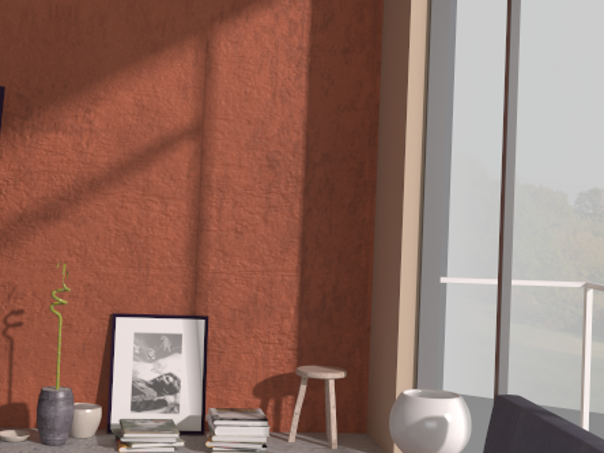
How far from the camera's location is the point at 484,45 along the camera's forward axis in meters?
23.3

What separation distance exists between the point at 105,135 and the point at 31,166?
0.38 meters

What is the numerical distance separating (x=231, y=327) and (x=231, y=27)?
1459 mm

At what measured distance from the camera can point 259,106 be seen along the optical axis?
5893 millimetres

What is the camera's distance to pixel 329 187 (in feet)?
19.6

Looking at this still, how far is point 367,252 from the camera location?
6.00 metres

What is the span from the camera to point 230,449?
5419mm

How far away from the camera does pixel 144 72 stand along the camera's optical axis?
19.0 ft

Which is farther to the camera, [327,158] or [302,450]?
[327,158]

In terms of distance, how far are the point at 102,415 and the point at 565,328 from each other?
58.0 ft

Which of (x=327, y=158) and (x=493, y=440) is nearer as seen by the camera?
(x=493, y=440)

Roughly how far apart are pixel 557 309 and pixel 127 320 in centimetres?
1770

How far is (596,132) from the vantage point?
72.8ft

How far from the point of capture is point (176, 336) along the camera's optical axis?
5.84m

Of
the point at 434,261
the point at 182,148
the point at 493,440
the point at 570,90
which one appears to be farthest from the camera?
the point at 570,90

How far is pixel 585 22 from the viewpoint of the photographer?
22245 mm

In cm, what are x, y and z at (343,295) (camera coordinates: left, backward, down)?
(-20, -599, 34)

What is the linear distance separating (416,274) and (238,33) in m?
1.48

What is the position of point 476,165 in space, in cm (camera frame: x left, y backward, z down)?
(-338, -2337, -119)

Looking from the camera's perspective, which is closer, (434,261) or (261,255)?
(434,261)

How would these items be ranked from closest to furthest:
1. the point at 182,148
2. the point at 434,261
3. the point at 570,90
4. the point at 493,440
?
the point at 493,440, the point at 434,261, the point at 182,148, the point at 570,90

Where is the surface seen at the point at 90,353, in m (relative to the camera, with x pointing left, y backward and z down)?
(1.01, -5.81, 0.60)

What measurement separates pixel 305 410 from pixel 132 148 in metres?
1.53
